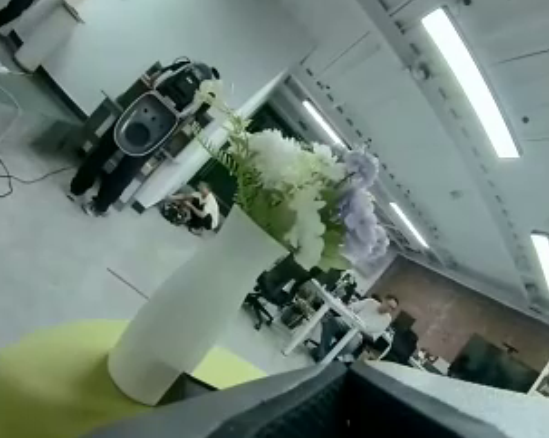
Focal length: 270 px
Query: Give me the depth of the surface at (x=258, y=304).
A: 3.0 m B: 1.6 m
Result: A
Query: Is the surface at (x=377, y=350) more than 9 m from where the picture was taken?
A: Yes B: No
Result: B
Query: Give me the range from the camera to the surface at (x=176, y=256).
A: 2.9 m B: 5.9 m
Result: A
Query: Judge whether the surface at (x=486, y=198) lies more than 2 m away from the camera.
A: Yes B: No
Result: A
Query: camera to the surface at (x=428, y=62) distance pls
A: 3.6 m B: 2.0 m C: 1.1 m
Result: B
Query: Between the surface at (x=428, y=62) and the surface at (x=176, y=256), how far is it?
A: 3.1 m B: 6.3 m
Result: A
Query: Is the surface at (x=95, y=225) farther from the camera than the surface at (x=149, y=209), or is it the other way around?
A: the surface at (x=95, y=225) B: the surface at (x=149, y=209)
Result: B
